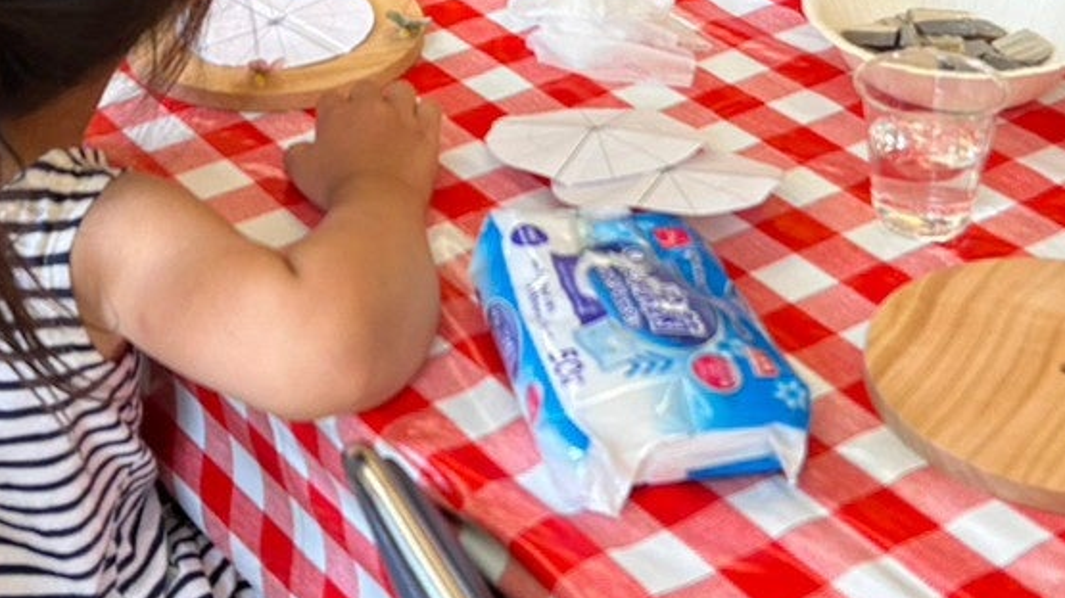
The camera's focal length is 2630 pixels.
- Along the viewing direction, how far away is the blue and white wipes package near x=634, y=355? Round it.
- 107 cm
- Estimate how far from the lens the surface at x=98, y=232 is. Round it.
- 113 cm
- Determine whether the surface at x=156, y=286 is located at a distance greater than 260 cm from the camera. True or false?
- false
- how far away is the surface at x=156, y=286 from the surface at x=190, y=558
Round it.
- 22 cm
